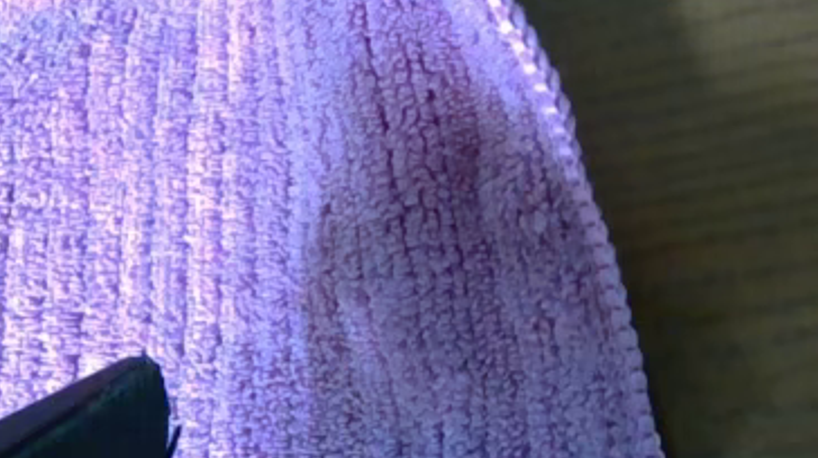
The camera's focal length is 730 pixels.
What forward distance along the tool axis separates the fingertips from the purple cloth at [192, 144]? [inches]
approximately 2.1 in
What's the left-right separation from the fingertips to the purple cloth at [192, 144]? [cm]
6.1 cm left
